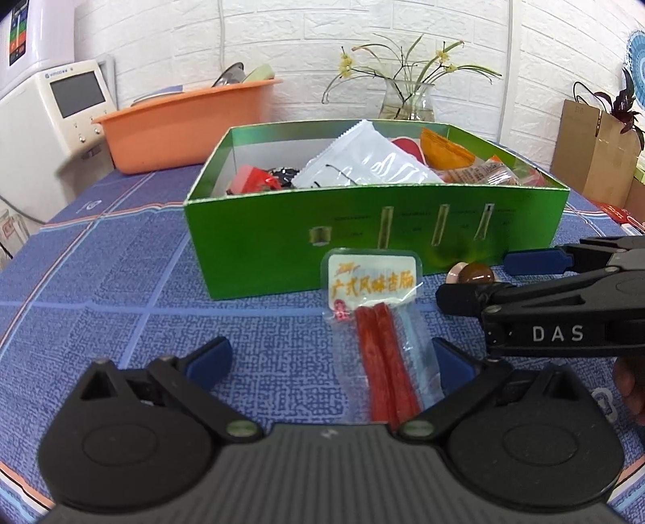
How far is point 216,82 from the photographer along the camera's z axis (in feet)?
1.147

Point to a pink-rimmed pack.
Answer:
(475, 276)

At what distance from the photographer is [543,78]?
0.518m

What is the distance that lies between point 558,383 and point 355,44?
2.213 ft

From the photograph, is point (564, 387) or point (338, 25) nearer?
point (564, 387)

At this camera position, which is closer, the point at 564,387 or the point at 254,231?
the point at 564,387

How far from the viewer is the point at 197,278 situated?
0.662 feet

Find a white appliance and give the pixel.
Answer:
(53, 116)

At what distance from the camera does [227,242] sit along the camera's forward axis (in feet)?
0.521

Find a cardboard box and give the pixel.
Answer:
(592,153)

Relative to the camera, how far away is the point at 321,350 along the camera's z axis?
156mm

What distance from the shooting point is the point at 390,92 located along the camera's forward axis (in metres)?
0.484

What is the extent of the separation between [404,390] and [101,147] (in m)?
0.766

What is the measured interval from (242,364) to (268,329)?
0.089 ft

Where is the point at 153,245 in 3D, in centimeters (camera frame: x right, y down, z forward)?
(-16.2, -2.1, 23.7)

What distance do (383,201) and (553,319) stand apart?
0.107 meters

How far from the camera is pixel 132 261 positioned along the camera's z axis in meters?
0.217

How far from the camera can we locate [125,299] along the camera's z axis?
18.2 cm

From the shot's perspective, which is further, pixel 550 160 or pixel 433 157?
pixel 550 160

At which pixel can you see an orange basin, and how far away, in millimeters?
[181,129], 364 millimeters

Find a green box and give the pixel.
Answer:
(249, 237)

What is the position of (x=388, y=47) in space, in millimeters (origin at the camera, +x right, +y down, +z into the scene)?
(120, -475, 511)
